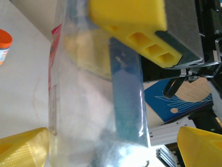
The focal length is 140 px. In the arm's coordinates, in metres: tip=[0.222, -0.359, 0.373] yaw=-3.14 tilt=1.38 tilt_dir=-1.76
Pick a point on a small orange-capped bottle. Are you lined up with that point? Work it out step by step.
Small orange-capped bottle: at (4, 45)
Where the gripper would land, going straight down: (113, 134)
Gap right in the picture: about -0.159 m
Gap up in the picture: about 0.284 m
Picture right, in the arm's axes = (cos(yaw), sin(yaw)) = (cos(-3.14), sin(-3.14)) = (-1.000, -0.002)
Picture up, in the arm's axes = (-sin(yaw), cos(yaw)) = (0.002, -1.000)
Move = gap right * picture right + gap up * picture up = -0.159 * (-1.000, -0.002) + 0.284 * (0.002, -1.000) = (0.160, -0.284) m
Target = tip + move = (0.222, -0.359) + (0.160, -0.284) = (0.382, -0.643) m
Length of the move = sqrt(0.160^2 + (-0.284)^2) = 0.326 m
Lined up (within 0.02 m)? 0.326 >= 0.02, so no
